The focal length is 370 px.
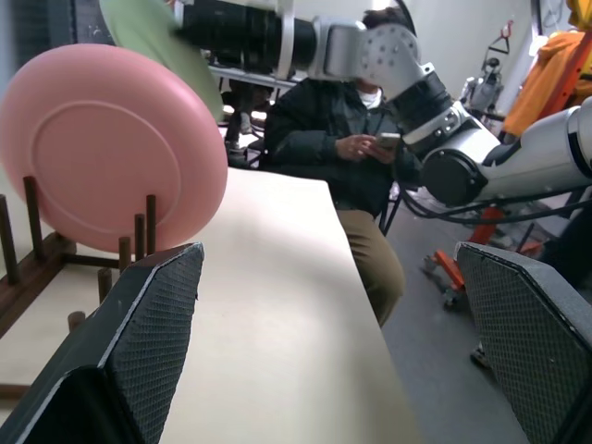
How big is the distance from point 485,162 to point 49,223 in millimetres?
430

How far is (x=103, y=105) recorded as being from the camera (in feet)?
0.94

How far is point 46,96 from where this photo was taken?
279 mm

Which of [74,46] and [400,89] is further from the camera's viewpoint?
[400,89]

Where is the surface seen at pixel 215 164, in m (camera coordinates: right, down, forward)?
(-0.073, -0.055, 0.325)

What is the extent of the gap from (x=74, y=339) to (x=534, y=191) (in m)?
0.39

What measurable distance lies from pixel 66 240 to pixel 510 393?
0.41m

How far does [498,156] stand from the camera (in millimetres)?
352

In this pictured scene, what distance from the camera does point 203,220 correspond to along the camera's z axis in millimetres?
356

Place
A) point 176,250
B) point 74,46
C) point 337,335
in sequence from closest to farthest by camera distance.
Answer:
point 176,250 < point 74,46 < point 337,335

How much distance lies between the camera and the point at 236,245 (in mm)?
451

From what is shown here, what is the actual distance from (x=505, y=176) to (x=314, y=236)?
0.828 feet

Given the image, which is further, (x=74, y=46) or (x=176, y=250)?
(x=74, y=46)

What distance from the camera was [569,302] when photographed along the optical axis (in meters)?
0.07

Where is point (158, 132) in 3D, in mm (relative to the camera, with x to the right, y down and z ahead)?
(-115, -78, 301)

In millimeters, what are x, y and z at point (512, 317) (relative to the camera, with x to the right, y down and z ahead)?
(46, 19, 76)

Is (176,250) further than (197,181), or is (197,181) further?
(197,181)

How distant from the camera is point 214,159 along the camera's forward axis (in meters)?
0.32

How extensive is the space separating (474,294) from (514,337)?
0.02 meters

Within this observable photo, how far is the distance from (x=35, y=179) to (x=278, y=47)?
258 mm

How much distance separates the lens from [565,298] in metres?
0.07

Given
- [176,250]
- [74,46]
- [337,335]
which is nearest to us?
[176,250]

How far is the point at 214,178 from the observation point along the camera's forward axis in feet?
1.09
